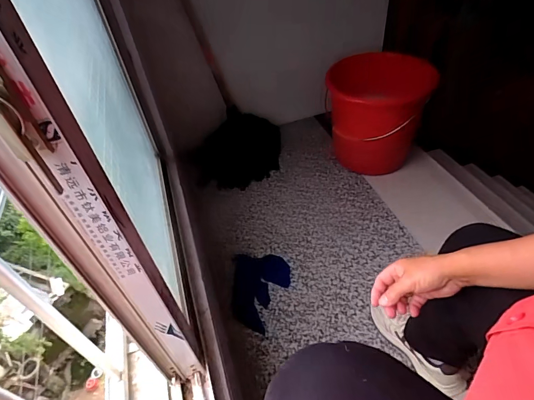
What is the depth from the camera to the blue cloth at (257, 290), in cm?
103.7
